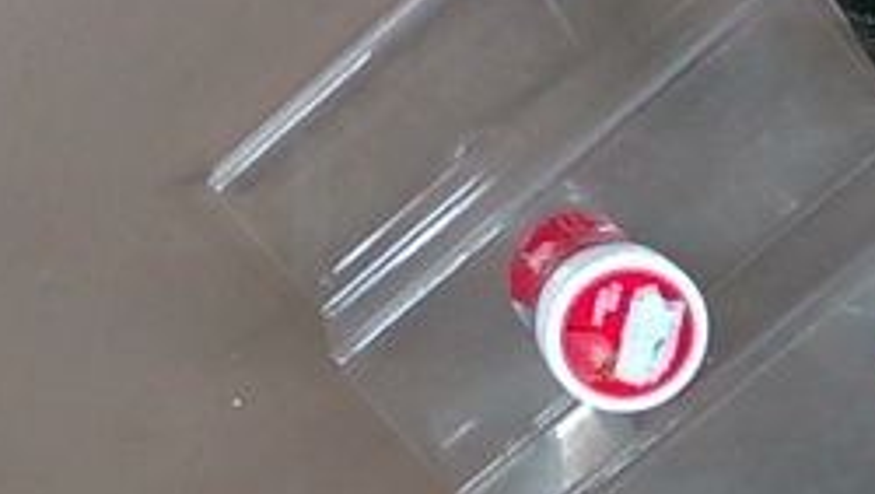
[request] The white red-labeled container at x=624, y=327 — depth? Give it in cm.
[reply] about 41.0 cm
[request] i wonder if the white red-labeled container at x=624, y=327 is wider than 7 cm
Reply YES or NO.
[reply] NO
